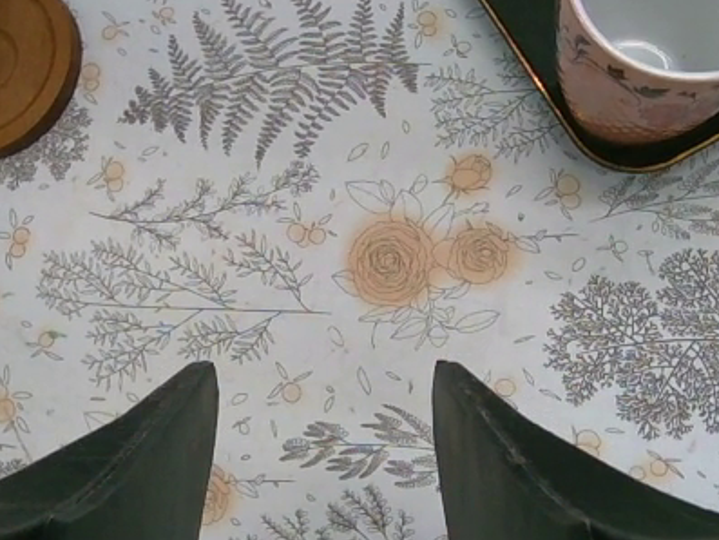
Operator: I'd like the distance from the camera to the point at column 102, row 477.
Robot: ~3.3 inches
Operator: In this image, which is closer: the point at column 350, row 421 or the point at column 651, row 78?
Robot: the point at column 651, row 78
Operator: Estimate the distance from the camera to the point at column 89, row 221.
Robot: ~14.3 inches
Operator: camera to the point at column 191, row 151 distance pls
Robot: ~14.3 inches
Operator: Give the 3D distance separating the point at column 651, row 78 and the point at column 102, row 477.
Robot: ~8.2 inches
Operator: does the point at column 384, row 495 exceed 20 inches in distance from the camera
True or false?
Robot: false
Operator: Tell me the distance from the viewpoint to the point at column 440, row 256.
Robot: ~13.2 inches
